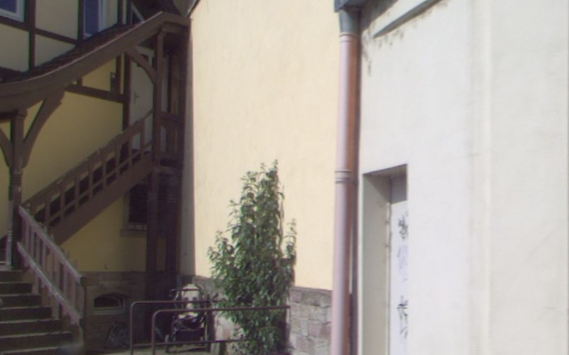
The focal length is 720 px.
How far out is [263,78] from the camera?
10.1 m

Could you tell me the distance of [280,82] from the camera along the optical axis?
936 cm

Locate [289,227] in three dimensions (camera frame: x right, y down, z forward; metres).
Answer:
(0.08, 0.58, 8.77)

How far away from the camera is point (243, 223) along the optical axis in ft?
31.2

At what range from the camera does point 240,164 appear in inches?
436

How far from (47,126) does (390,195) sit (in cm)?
967

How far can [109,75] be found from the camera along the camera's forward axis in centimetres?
1564

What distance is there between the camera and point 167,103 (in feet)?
54.3

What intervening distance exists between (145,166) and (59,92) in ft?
6.78

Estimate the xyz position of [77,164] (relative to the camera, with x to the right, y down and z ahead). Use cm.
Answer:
(-388, -20, 1502)

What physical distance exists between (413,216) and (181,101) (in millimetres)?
11431

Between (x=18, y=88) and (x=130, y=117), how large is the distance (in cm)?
327

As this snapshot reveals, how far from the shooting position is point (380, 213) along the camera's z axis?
21.8 ft

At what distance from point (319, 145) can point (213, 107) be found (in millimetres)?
5692

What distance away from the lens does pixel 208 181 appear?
522 inches

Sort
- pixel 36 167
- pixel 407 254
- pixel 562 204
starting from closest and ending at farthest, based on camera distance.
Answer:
pixel 562 204 < pixel 407 254 < pixel 36 167

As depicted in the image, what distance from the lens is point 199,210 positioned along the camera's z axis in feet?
45.6

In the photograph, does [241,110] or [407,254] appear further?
[241,110]

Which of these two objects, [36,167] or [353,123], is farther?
[36,167]

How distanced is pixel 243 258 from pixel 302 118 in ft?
6.15

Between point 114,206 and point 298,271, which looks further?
point 114,206

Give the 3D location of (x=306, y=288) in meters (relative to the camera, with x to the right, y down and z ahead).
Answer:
(0.25, 1.17, 7.92)

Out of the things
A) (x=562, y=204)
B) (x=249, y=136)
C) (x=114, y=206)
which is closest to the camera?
(x=562, y=204)
